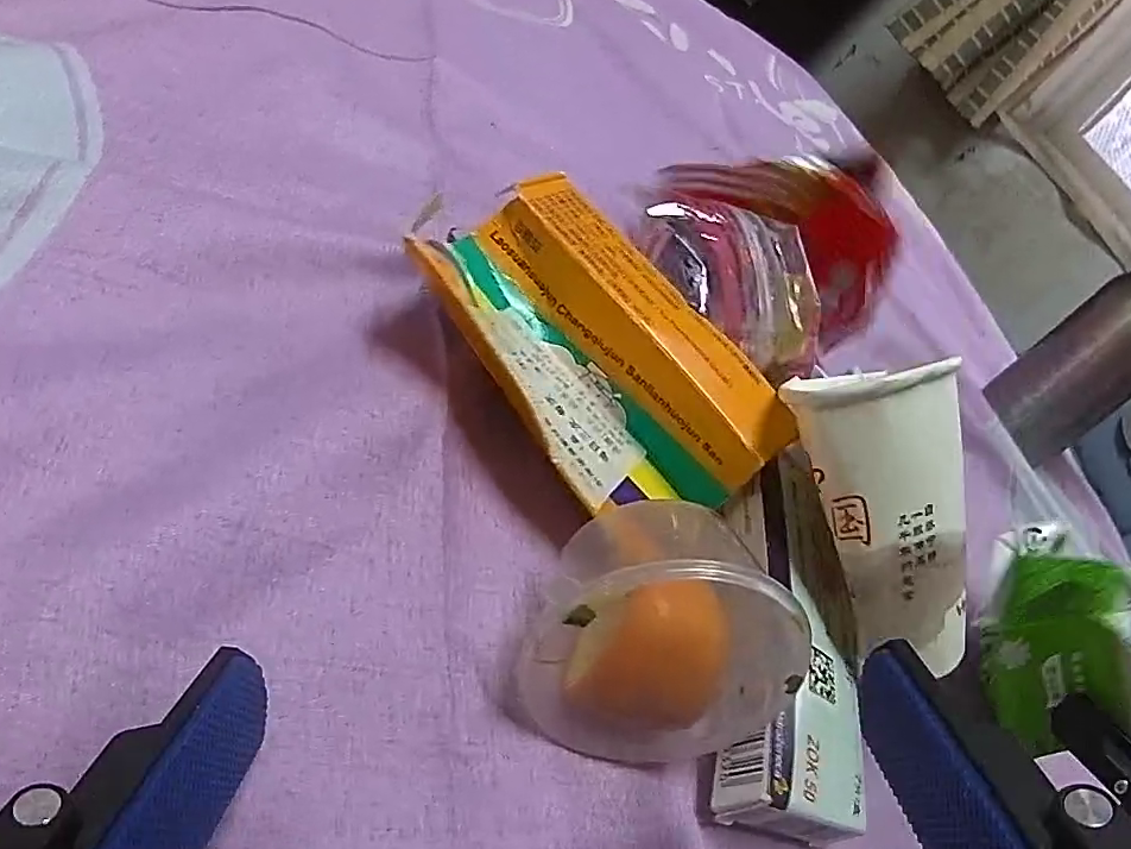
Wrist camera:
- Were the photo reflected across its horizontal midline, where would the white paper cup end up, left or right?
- right
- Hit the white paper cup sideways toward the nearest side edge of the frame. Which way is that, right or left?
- right
